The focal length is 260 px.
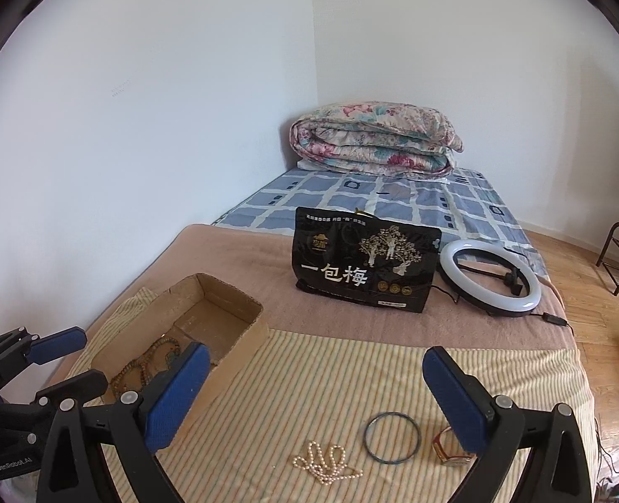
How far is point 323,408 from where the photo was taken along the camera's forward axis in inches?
10.80

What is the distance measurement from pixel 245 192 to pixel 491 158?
139.0 centimetres

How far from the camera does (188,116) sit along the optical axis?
583mm

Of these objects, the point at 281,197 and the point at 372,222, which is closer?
the point at 372,222

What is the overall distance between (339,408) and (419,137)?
0.992 metres

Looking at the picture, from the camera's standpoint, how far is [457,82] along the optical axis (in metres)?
1.030

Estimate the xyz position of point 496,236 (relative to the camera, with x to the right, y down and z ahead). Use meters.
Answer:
(0.563, -0.055, 0.628)

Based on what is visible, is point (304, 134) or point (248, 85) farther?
point (304, 134)

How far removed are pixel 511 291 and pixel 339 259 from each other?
1.239 ft

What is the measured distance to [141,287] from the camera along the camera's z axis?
0.481m

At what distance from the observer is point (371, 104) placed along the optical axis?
3.108 ft

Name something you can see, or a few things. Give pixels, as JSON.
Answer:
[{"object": "pearl necklace", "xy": [322, 465]}]

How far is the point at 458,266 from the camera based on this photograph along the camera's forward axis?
18.75 inches

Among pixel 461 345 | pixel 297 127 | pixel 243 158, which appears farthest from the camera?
pixel 297 127

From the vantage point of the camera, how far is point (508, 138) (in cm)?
106.3

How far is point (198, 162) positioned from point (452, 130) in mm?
958

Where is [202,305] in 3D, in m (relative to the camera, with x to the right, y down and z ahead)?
(-0.192, 0.094, 0.426)

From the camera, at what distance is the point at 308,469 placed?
8.20 inches
